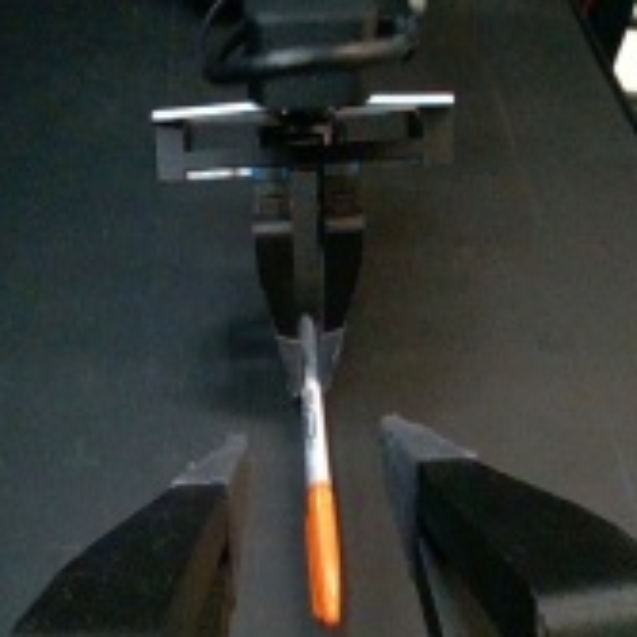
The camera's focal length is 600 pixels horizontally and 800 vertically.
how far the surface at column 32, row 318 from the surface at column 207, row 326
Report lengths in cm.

11.4 centimeters

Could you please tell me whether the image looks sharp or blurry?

The image looks rather soft and blurry, with little fine detail.

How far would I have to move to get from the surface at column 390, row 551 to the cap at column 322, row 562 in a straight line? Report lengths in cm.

4.4 centimeters

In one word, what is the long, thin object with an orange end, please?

Marker

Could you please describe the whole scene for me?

A robotic gripper at the top of the view is holding a slender grey and orange marker above a dark surface. In the foreground, two dark jaws with grey tips are open on either side of the marker's orange end.

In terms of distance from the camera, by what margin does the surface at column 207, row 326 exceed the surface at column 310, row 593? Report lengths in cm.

8.1 centimeters

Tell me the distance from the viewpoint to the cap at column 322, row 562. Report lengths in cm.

29.6 centimeters

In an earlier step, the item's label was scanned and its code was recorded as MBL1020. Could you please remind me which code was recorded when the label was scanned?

The code was MBL1020.

